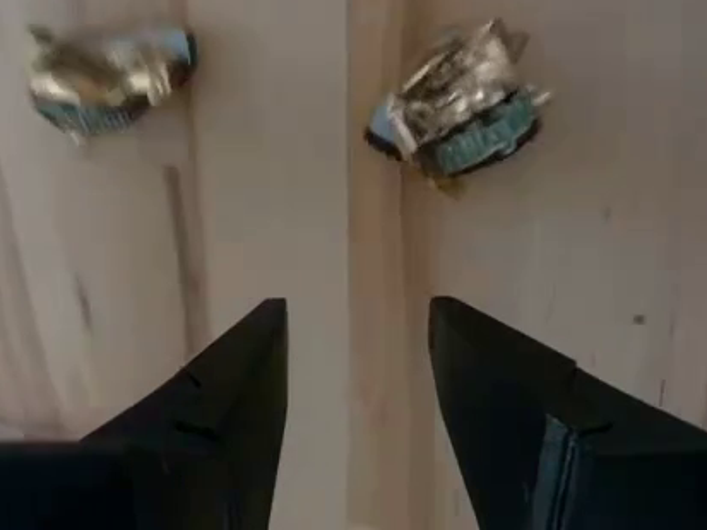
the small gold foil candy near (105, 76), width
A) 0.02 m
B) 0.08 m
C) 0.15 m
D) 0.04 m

D

